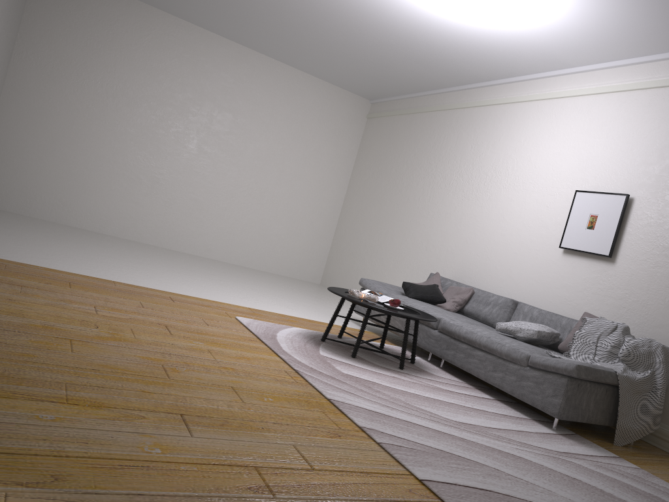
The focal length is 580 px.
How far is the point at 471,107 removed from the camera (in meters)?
7.37

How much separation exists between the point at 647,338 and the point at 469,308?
74.7 inches

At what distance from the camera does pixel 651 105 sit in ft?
16.9

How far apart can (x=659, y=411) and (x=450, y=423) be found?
1782 millimetres

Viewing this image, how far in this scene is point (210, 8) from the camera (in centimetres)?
739

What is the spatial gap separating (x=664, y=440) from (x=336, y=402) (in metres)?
2.77

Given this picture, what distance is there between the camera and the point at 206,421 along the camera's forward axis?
93.2 inches

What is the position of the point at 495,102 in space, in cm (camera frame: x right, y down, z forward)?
(165, -178, 694)

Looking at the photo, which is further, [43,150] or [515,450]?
[43,150]

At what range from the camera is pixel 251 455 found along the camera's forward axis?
216cm

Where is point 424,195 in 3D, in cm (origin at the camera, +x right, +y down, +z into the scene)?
(91, -76, 779)

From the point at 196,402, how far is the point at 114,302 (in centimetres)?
180

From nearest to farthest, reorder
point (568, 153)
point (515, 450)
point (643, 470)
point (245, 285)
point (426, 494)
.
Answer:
point (426, 494)
point (515, 450)
point (643, 470)
point (568, 153)
point (245, 285)

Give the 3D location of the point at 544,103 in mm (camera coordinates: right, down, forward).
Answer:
(2025, -1604, 6274)

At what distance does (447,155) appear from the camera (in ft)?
24.9

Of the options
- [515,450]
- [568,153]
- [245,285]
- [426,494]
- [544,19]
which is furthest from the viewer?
[245,285]

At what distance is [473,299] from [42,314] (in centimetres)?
403

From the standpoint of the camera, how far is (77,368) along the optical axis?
2.54 m

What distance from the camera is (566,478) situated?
2.94m

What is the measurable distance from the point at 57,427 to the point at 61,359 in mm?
740

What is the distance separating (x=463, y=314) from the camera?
606 cm

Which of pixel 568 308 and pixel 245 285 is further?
pixel 245 285
